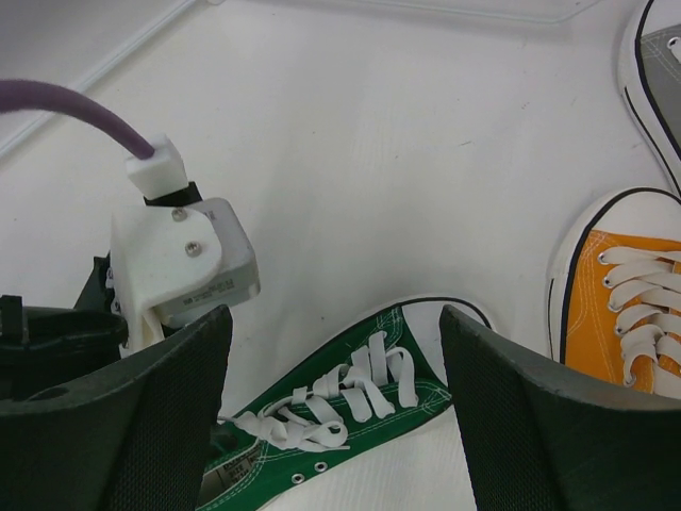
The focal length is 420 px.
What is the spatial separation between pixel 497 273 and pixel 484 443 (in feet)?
0.821

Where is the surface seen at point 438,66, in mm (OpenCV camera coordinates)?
(97, -184, 400)

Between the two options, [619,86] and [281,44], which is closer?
[619,86]

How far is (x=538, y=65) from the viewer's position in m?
0.380

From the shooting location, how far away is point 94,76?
18.57 inches

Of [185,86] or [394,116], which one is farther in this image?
[185,86]

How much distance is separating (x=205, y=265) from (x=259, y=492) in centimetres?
19.0

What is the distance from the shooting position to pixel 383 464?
307 millimetres

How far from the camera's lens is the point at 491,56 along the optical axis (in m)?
0.392

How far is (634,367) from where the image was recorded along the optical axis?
0.242 meters

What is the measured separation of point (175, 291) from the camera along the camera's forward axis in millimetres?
150

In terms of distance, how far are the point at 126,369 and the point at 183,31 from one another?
0.503 metres

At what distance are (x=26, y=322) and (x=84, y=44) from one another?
469 mm

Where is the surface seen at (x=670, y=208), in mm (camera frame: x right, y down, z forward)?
(230, -33, 285)

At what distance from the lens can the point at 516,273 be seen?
330 millimetres

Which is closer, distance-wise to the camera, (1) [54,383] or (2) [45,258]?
(1) [54,383]

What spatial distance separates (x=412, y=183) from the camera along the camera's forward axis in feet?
1.212

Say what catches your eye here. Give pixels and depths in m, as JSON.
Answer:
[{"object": "orange shoe", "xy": [628, 289], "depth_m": 0.267}]
